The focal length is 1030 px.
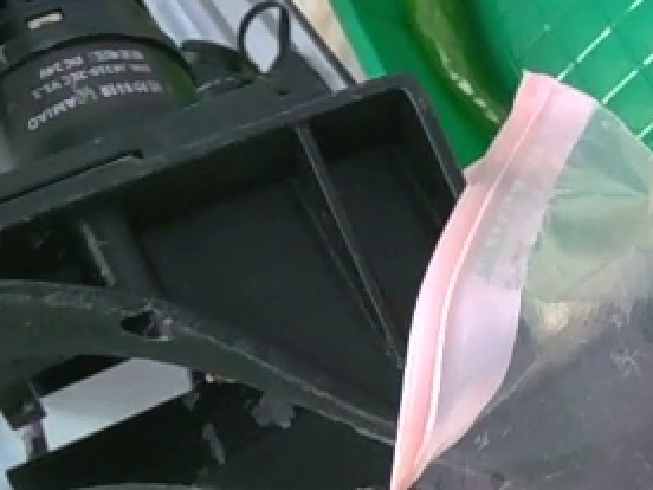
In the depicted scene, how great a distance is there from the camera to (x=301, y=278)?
0.612 ft

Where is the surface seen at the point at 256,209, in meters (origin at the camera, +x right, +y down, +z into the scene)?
(-0.012, -0.006, 0.191)

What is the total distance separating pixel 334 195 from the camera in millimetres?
187

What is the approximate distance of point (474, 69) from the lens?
0.517 metres

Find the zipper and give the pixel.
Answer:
[474,261]

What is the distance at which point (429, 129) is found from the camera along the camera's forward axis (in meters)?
0.191

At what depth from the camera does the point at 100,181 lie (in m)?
0.177

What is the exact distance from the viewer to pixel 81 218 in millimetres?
178

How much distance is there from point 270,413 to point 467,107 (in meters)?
0.296

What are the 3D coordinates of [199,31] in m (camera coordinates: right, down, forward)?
(-0.085, -0.145, 0.739)

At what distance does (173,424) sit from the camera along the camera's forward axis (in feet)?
0.830

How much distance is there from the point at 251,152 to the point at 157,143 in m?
0.016

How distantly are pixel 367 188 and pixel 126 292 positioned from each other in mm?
49

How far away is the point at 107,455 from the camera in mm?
250
